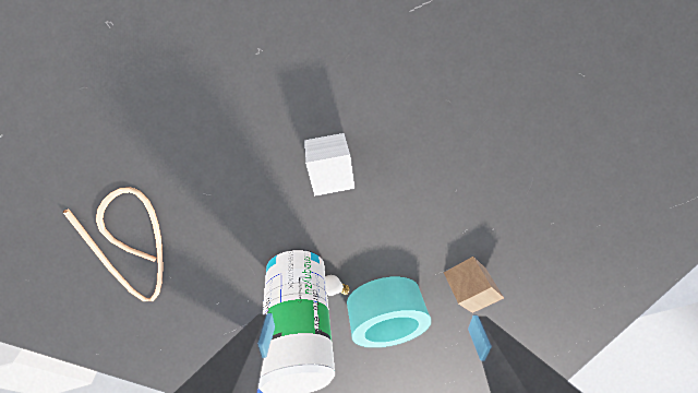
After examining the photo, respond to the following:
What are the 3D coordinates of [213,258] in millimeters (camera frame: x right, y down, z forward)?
(-146, 66, 293)

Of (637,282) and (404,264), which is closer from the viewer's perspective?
(404,264)

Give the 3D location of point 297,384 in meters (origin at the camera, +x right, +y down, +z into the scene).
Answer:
(-0.044, 0.160, 0.232)

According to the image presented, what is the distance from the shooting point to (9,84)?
0.538 feet

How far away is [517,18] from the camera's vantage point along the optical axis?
0.599ft

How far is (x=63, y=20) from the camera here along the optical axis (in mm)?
149

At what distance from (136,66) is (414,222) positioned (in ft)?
0.88

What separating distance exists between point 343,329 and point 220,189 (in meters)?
0.34

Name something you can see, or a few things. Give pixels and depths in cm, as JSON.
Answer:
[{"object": "can", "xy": [297, 324], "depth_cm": 23.8}, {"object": "cube", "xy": [328, 164], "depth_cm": 19.8}, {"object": "bulb", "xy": [335, 285], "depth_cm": 33.1}, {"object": "block", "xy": [472, 285], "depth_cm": 35.2}]

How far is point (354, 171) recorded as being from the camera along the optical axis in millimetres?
246

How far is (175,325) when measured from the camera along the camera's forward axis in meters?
0.37

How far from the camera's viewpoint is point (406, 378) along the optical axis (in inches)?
28.09

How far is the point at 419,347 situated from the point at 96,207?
58.7cm

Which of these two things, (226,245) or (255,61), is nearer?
(255,61)

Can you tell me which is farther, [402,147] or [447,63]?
[402,147]

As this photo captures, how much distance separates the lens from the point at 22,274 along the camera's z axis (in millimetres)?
267

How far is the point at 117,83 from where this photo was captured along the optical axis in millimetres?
172

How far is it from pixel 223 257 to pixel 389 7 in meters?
0.27
